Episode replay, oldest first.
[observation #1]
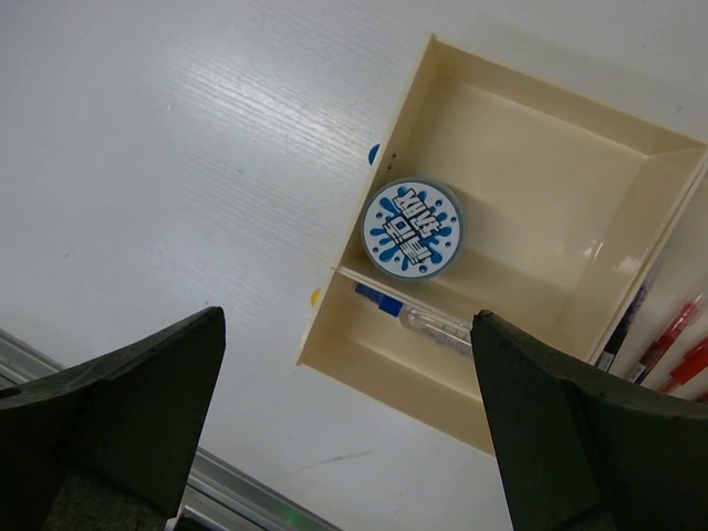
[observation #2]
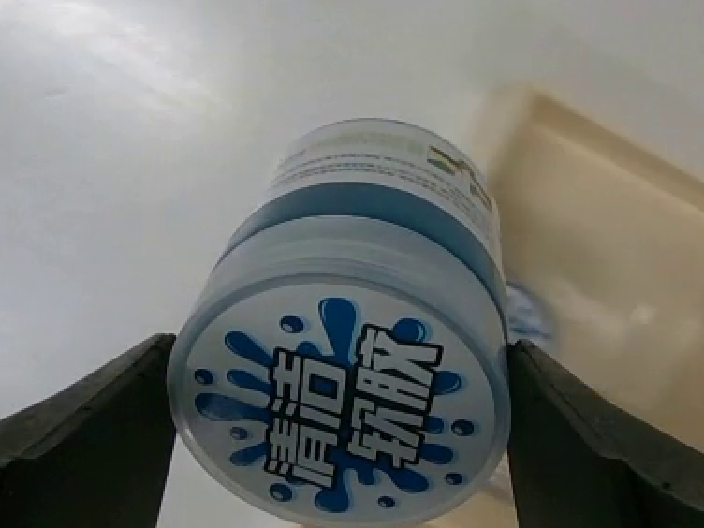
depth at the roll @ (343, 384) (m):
0.12
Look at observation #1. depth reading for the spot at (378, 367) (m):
0.33
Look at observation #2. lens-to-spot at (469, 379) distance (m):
0.12
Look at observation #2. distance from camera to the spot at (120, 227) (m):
0.37
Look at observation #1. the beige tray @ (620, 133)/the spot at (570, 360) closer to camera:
spot at (570, 360)
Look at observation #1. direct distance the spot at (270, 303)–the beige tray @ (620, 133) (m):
0.29
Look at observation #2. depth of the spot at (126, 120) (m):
0.36
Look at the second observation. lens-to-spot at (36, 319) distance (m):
0.37
